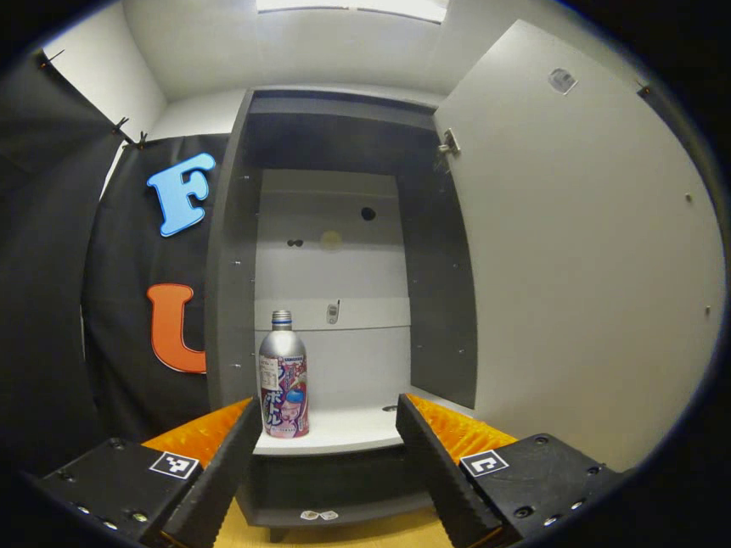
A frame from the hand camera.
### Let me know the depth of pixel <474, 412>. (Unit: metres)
Looks like 0.320 metres.

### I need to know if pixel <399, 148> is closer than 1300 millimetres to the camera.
yes

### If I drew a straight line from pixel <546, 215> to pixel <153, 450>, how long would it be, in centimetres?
approx 35.2 centimetres

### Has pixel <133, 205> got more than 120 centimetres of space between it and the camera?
no

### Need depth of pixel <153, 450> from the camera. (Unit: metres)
It's about 0.054 metres away.

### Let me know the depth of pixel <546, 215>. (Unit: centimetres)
Close to 23.5 centimetres.

